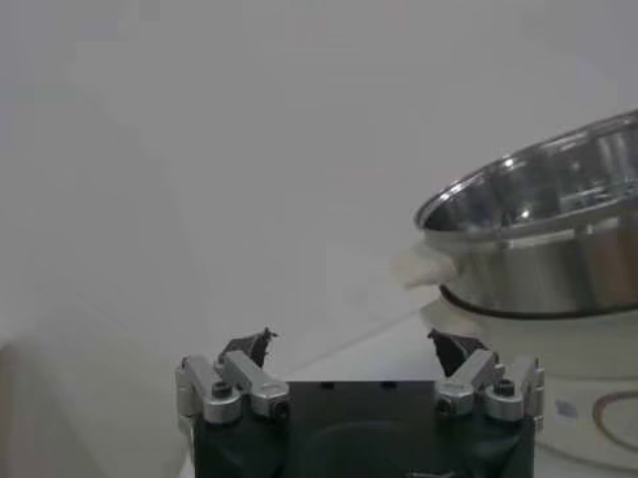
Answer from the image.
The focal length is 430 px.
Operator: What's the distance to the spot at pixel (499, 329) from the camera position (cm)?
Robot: about 33.2 cm
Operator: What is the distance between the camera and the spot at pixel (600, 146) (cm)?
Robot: about 45.2 cm
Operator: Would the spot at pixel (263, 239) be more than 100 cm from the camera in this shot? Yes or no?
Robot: no
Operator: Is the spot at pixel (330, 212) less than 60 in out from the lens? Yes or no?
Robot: yes
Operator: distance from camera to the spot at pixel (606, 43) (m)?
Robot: about 0.680 m
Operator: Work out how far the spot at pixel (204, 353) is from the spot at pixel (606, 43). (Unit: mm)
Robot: about 828 mm
